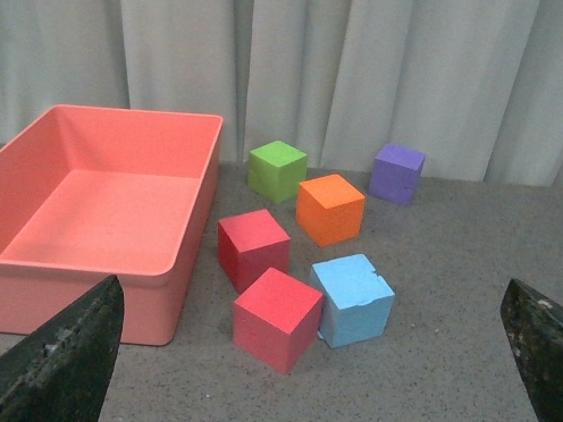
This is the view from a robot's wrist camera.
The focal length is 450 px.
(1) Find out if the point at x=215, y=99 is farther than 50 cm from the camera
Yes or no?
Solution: Yes.
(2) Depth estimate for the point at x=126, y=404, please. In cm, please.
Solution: 37.0 cm.
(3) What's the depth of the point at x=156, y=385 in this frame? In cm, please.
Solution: 38.7 cm.
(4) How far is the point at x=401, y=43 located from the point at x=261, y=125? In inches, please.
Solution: 9.0 in.
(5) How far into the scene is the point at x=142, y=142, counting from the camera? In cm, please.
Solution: 64.4 cm.
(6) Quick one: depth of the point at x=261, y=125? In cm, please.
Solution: 69.0 cm.
